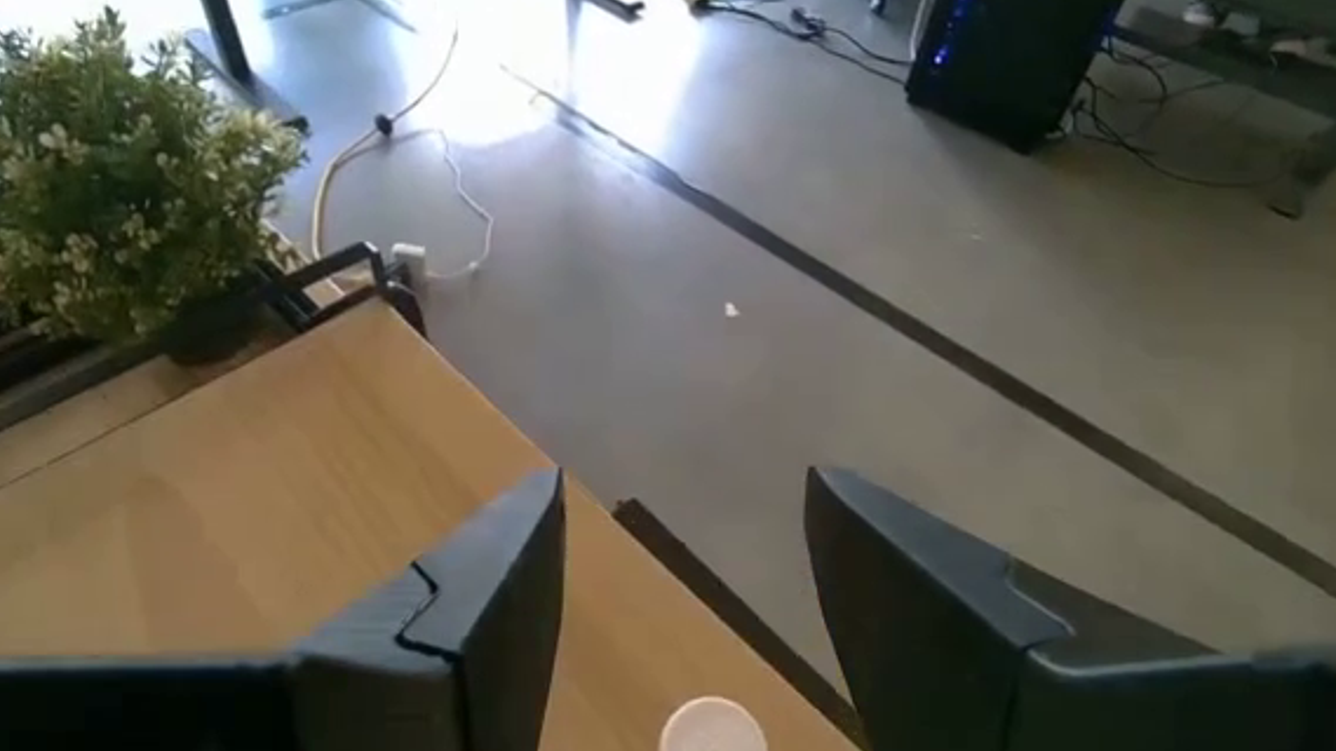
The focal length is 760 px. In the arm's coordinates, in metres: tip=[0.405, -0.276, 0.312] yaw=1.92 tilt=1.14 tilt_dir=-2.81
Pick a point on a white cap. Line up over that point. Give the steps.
White cap: pixel (712, 749)
Spot straight below the gripper: (651, 747)
Offset right in the picture ≈ 0.015 m
Offset up in the picture ≈ -0.001 m
Picture right, in the arm's axes = (cos(yaw), sin(yaw)) = (cos(1.92), sin(1.92)) = (-0.342, 0.940)
Picture up, in the arm's axes = (-sin(yaw), cos(yaw)) = (-0.940, -0.342)
Move = offset right × picture right + offset up × picture up = 0.015 × (-0.342, 0.940) + (-0.001) × (-0.940, -0.342) = (-0.004, 0.014) m
New position = tip + move = (0.405, -0.276) + (-0.004, 0.014) = (0.401, -0.262) m
Length of the move = √((-0.004)² + 0.014²) = 0.015 m
Lined up to begin with (within 0.02 m)? 0.015 < 0.02, so yes
